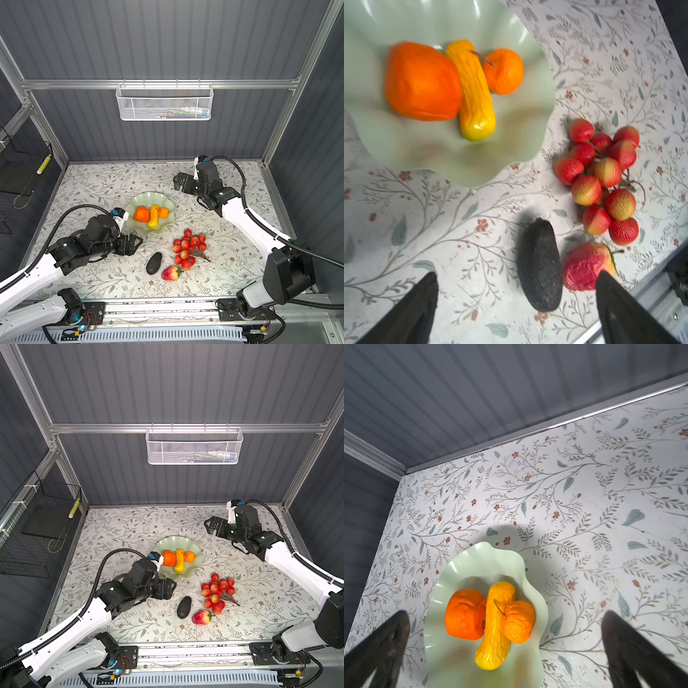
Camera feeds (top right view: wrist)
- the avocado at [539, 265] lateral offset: right by 2.7 cm
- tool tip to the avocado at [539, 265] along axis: 8.3 cm
